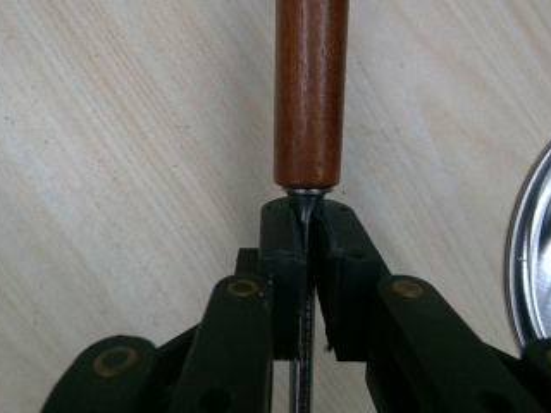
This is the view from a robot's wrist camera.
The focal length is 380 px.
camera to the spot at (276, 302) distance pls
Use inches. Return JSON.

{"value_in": 3.0}

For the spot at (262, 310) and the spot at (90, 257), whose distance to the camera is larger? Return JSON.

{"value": "spot at (90, 257)"}

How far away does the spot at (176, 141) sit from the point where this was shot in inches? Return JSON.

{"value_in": 5.2}

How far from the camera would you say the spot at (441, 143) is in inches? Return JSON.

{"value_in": 5.6}

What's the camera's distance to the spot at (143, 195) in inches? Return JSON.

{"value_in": 5.1}

